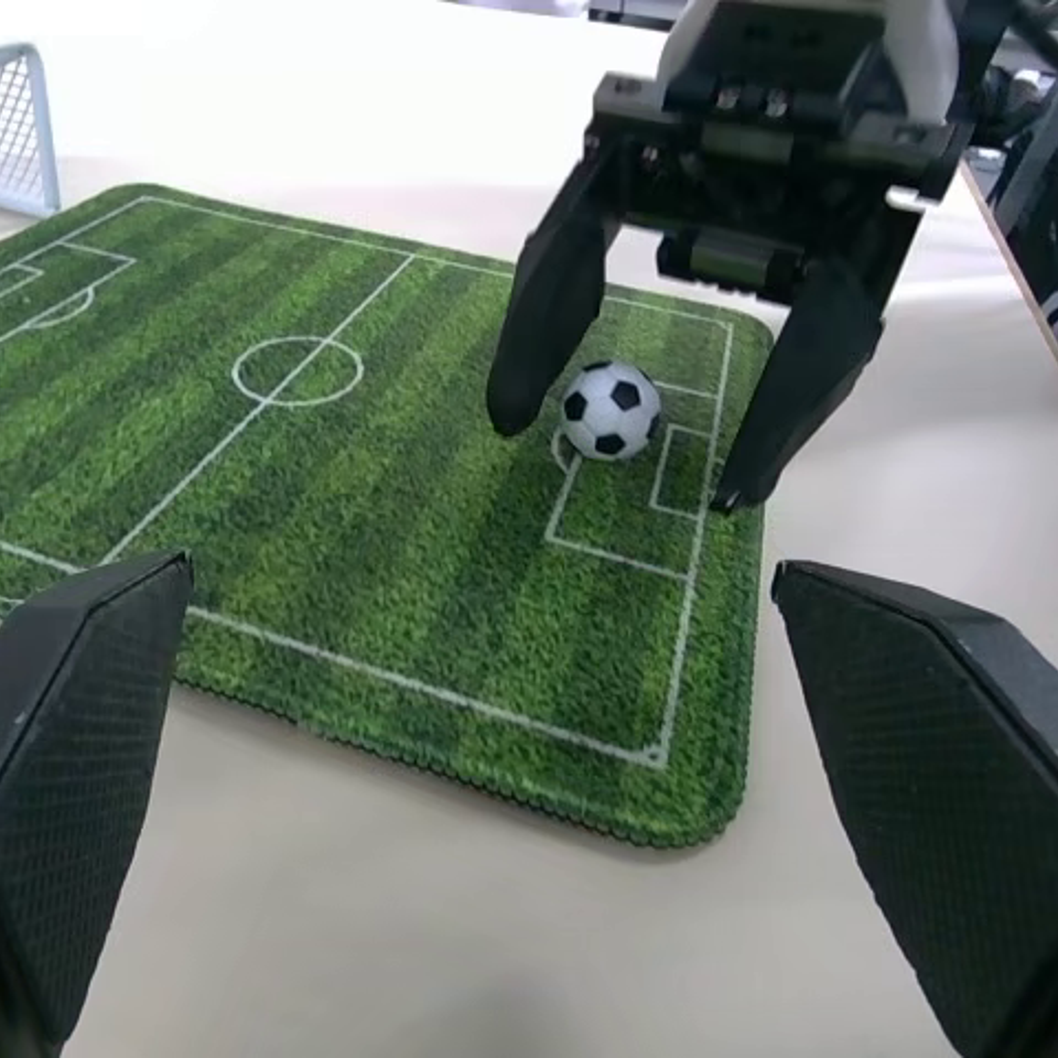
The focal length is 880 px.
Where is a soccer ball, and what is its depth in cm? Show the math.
Location: (611, 408)
Edges: (563, 411), (660, 411)
Size in pixels = 660 - 563 = 97 px
Actual size: about 2.3 cm
Depth = focal length * actual size / size in pixels = 880 * 2.3 / 97 = 20.9 cm
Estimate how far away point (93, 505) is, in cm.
18.0
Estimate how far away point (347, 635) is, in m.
0.157
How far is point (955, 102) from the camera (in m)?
0.191
